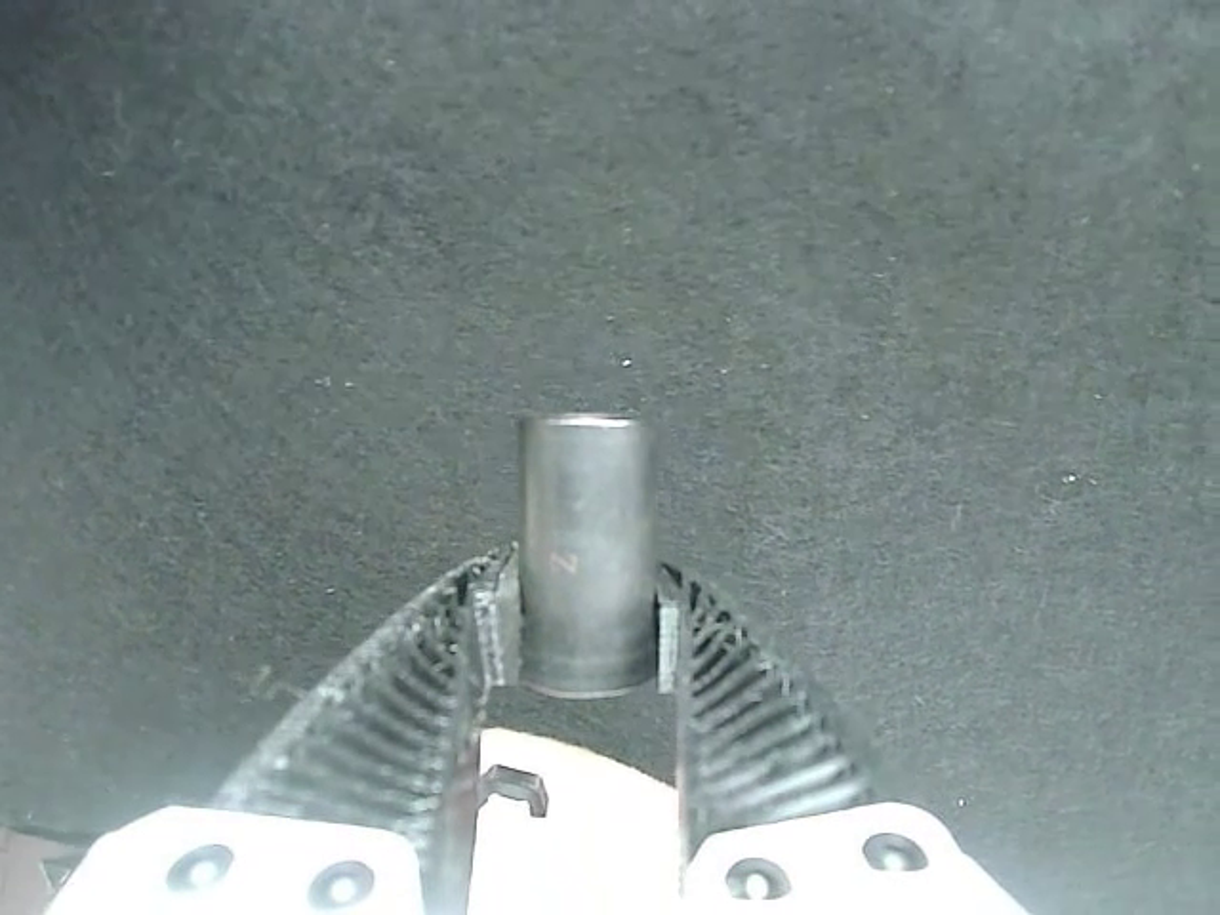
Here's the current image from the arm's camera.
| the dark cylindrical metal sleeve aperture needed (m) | 0.02 |
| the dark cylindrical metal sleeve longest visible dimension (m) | 0.04 |
